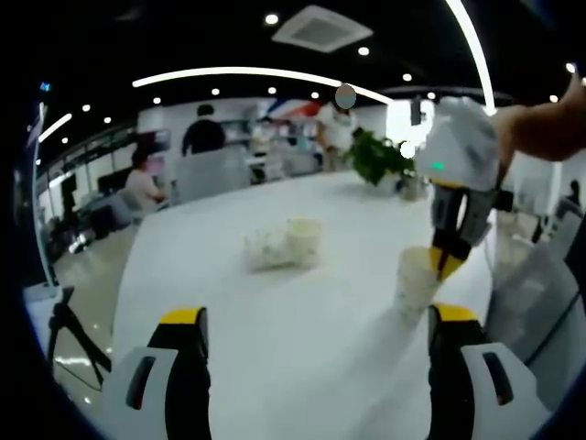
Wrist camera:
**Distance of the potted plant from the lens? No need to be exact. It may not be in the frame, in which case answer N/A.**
Roughly 75cm.

